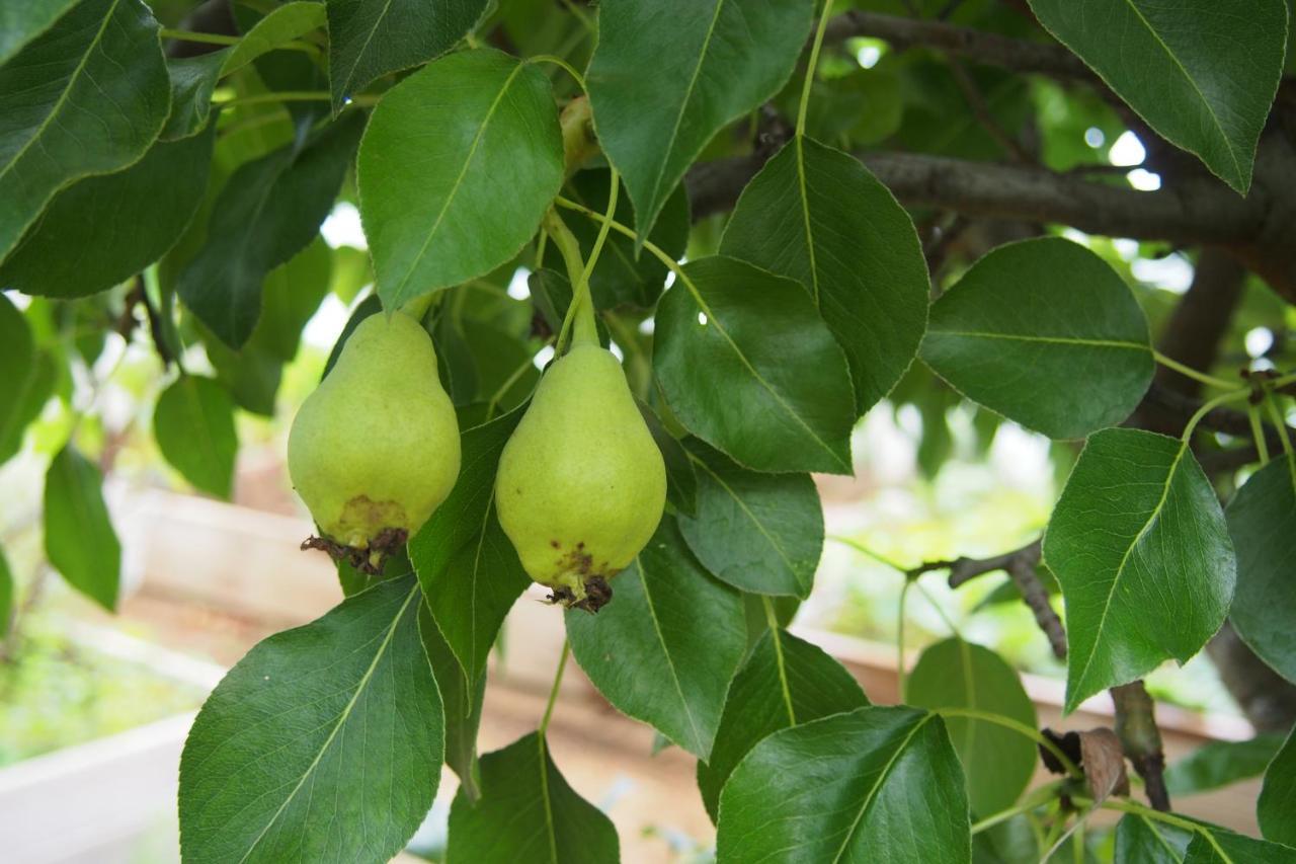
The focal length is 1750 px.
Calculate the distance from the green leaf at (1137, 559) to the green pear at (581, 479). In cm, please.
15.1 centimeters.
How far does the camera sit from the surface at (1279, 531)? In cm, please.
49.2 centimeters.
Give me the range from the camera to the green leaf at (1137, 559). In cm, please.
45.0 centimeters.
Estimate depth: the green pear at (581, 479). In cm, please.
40.0 centimeters.
